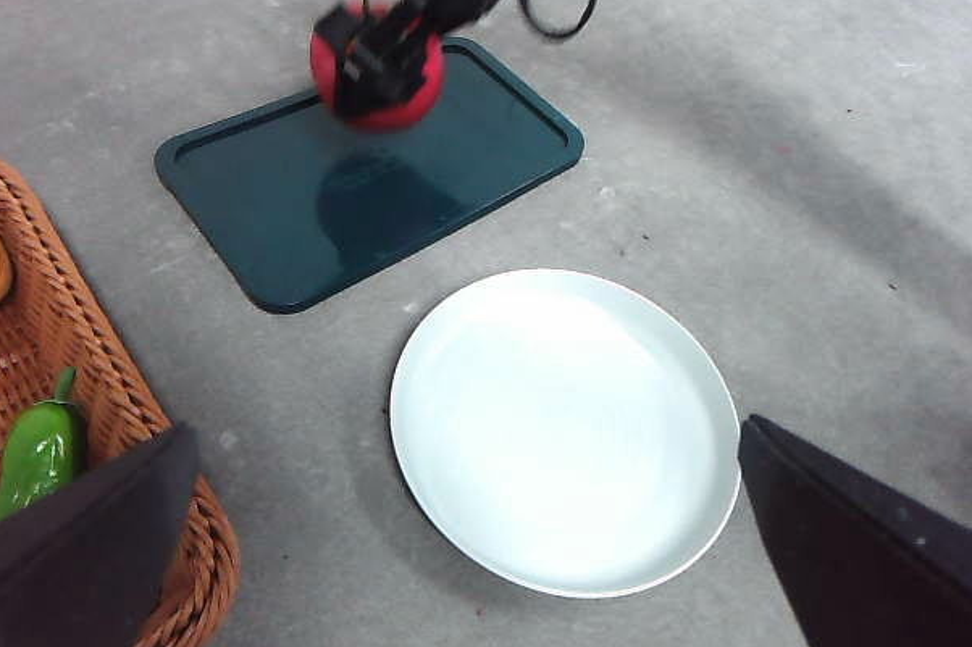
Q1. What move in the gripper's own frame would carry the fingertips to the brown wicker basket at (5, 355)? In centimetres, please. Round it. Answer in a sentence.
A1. The hand-frame displacement from the fingertips to the brown wicker basket at (5, 355) is 24 centimetres to the left, 11 centimetres down and 23 centimetres forward.

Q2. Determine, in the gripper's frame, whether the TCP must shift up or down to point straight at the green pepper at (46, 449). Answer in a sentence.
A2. In the end effector's frame, the vertical direction toward the green pepper at (46, 449) is down.

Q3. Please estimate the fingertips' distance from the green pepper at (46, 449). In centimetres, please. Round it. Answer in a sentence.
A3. The separation between the fingertips and the green pepper at (46, 449) measures 28 centimetres.

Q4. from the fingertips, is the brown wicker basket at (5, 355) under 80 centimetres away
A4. Yes

